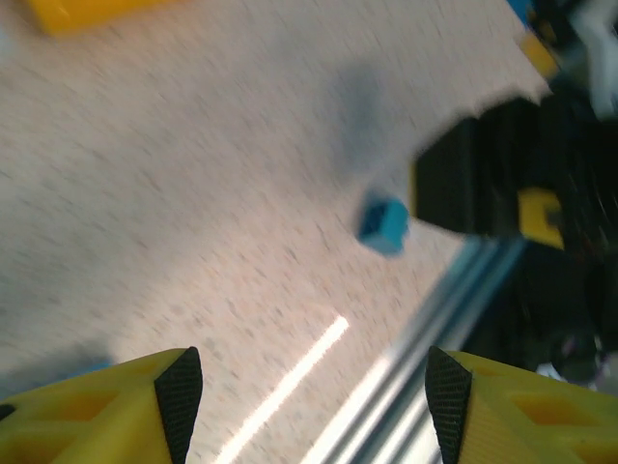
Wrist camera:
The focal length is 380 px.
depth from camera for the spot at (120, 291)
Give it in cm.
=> 21.6 centimeters
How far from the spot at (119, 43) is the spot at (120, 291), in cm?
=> 16.0 centimeters
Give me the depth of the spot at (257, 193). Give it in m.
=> 0.261 meters
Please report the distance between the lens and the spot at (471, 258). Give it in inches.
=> 13.1 inches
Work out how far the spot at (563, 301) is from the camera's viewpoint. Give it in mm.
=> 296 millimeters
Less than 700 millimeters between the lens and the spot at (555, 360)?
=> yes
